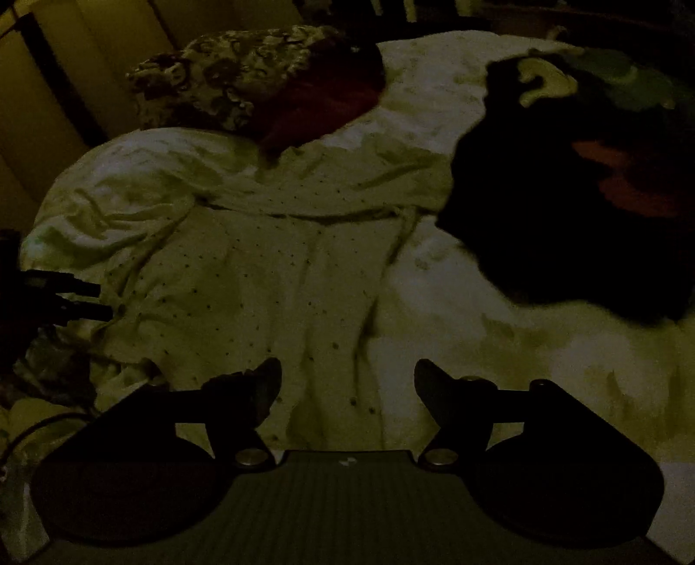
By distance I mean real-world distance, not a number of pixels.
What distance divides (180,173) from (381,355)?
1.584 feet

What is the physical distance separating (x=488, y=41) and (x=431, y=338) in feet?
3.380

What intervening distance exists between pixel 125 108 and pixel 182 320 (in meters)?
1.655

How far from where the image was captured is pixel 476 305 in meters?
0.248

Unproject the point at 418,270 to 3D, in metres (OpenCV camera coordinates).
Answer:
(0.064, -0.019, 0.298)

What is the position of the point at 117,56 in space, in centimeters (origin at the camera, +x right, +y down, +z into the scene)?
(-124.0, -125.0, 106.0)

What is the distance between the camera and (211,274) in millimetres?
372

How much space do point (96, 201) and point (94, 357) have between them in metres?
0.254

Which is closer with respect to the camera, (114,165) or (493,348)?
(493,348)

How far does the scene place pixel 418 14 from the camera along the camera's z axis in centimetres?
149.4

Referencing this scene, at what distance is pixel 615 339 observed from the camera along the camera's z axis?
18.0cm

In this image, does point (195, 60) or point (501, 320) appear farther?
point (195, 60)

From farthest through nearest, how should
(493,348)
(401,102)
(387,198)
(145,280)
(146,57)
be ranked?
(146,57) > (401,102) > (387,198) > (145,280) > (493,348)

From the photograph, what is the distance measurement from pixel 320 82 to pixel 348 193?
0.390 metres

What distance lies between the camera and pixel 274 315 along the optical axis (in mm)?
347

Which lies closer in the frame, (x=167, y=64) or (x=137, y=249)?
(x=137, y=249)

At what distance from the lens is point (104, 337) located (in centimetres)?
31.8

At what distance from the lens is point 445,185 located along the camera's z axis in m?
0.423

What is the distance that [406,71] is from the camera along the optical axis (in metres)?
0.794

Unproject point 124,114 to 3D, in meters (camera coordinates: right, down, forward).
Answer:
(-1.174, -0.924, 1.221)

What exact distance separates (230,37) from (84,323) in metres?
0.705

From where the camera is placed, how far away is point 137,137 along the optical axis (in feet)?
1.645

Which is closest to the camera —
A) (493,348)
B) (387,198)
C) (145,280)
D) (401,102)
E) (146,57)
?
(493,348)
